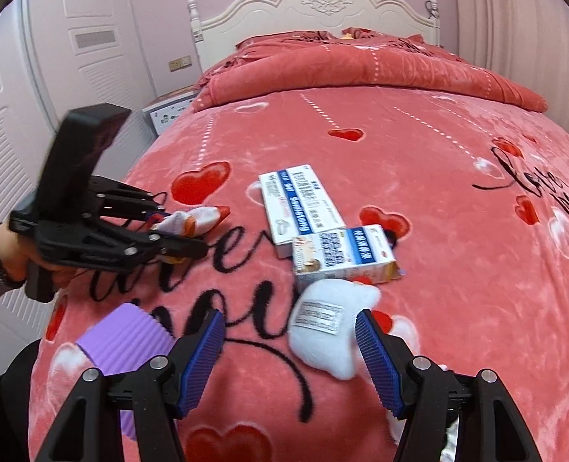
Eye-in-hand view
Q1. Locate a white wad and estimate the distance from the camera (inches).
A1. (328, 328), 5 inches

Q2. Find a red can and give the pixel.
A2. I don't see a red can.

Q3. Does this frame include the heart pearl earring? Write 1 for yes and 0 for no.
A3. 0

